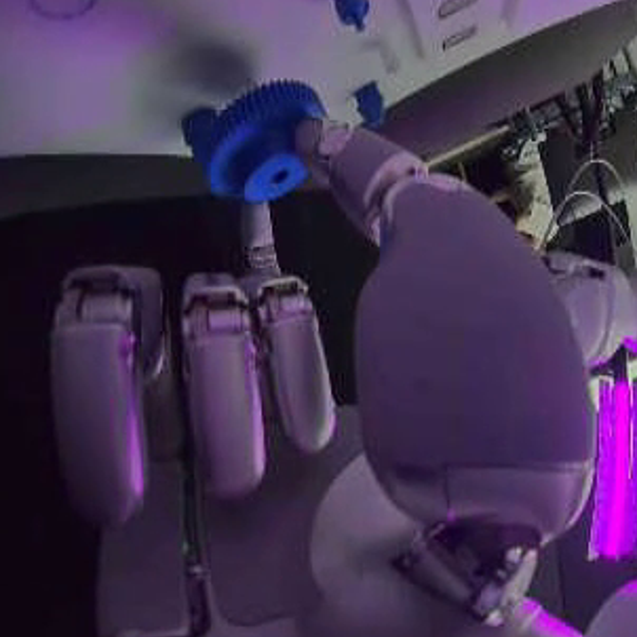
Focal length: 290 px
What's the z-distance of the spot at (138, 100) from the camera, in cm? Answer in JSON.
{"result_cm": 10.2}
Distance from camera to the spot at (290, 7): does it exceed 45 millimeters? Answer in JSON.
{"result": true}
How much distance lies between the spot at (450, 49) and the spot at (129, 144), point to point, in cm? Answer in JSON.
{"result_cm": 21.8}
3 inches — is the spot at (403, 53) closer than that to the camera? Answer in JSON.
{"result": false}
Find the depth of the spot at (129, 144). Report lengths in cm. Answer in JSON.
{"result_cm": 13.0}
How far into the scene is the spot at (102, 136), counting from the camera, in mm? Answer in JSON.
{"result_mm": 110}
